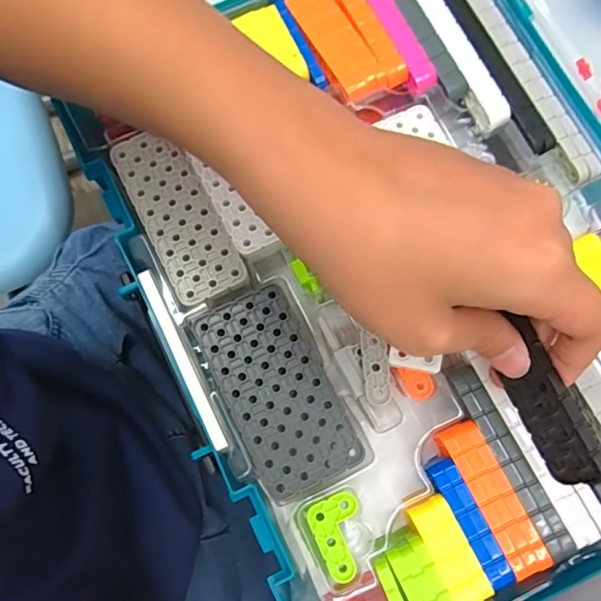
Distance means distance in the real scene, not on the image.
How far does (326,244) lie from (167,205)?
0.14m

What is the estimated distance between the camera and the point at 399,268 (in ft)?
0.52

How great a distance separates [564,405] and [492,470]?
4.9cm

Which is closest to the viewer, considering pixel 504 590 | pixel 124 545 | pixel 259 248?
pixel 504 590

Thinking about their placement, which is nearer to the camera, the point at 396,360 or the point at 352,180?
the point at 352,180

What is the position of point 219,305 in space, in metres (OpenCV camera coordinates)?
(-0.041, 0.004, 0.256)

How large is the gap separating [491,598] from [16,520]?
0.21m

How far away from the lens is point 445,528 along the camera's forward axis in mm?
213

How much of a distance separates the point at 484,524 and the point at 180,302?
184mm

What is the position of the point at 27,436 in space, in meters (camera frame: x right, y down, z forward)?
(-0.125, 0.064, 0.223)

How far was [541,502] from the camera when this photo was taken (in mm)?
213

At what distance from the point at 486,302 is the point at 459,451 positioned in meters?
0.10

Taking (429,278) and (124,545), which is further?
(124,545)

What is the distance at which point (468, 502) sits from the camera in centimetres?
21.6

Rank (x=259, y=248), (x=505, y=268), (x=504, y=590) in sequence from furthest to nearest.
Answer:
(x=259, y=248) → (x=504, y=590) → (x=505, y=268)

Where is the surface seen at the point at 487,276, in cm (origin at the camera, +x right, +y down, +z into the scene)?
(5.9, -0.7, 15.3)

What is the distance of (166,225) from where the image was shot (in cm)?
27.0

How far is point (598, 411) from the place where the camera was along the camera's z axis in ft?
0.73

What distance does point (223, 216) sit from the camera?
0.887 feet

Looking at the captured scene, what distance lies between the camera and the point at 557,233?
0.502 feet

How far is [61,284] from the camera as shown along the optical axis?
1.577 feet

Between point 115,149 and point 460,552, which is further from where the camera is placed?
point 115,149

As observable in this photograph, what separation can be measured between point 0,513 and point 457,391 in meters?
0.20
